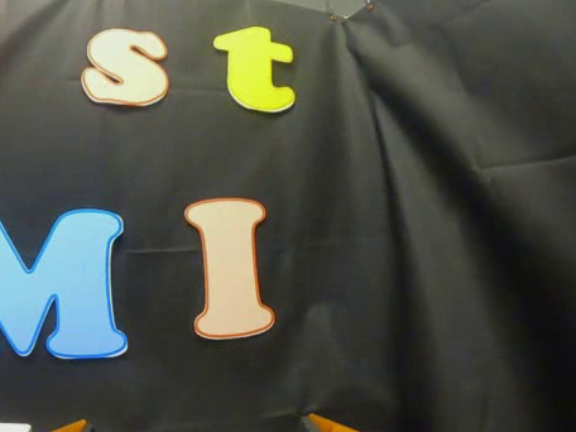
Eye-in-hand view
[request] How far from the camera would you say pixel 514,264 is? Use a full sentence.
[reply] The image puts pixel 514,264 at a depth of 61.2 cm.
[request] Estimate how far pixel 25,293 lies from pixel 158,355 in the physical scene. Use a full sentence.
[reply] Pixel 158,355 and pixel 25,293 are 26.7 cm apart.
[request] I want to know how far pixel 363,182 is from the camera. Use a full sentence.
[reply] Pixel 363,182 is at a depth of 92.3 cm.
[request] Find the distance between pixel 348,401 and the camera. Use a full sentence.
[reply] The camera is separated from pixel 348,401 by 74.6 cm.
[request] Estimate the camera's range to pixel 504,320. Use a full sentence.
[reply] As far as I can tell, pixel 504,320 is 60.6 cm from the camera.
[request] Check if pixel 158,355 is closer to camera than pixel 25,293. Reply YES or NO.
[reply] NO
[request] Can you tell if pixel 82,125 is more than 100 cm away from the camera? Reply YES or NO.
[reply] NO
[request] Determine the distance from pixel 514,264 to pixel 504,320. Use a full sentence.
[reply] Measured point to point, pixel 514,264 and pixel 504,320 are 10.5 cm apart.
